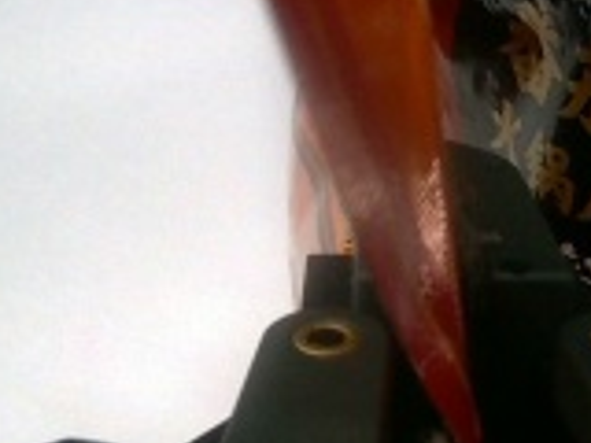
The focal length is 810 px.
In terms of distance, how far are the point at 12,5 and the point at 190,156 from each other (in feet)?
1.104

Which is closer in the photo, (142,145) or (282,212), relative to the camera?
(282,212)

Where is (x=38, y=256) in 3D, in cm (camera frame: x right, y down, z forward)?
(-13.6, 1.8, 44.0)

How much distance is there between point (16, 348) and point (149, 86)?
0.689 feet

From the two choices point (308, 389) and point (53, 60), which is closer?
point (308, 389)

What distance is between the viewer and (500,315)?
77mm

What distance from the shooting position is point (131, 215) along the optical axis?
0.442 metres

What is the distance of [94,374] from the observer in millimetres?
367

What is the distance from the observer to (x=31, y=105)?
566 millimetres

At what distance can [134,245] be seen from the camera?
1.390 feet

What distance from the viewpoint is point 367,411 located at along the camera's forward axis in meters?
0.064

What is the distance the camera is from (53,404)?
0.361m

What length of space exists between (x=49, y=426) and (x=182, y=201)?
137 millimetres

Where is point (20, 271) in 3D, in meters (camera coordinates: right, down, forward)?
(-0.143, 0.026, 0.435)

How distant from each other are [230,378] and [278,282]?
0.172 feet

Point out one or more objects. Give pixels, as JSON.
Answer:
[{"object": "red-orange strip", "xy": [363, 46]}]

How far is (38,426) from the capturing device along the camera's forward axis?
0.354 m
